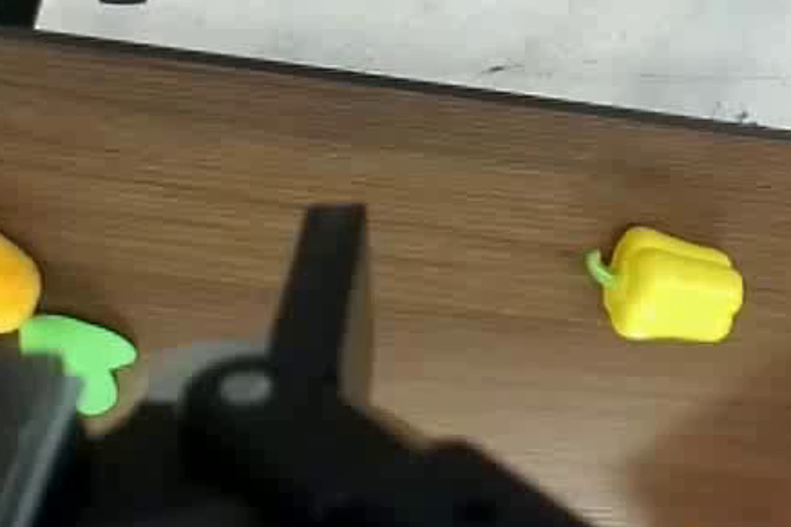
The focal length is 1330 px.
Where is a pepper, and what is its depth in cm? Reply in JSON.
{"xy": [672, 287], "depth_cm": 59.4}
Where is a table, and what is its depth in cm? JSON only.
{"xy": [476, 172], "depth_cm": 61.2}
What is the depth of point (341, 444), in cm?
10.2
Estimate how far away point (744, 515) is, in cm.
69.8
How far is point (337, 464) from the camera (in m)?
0.10
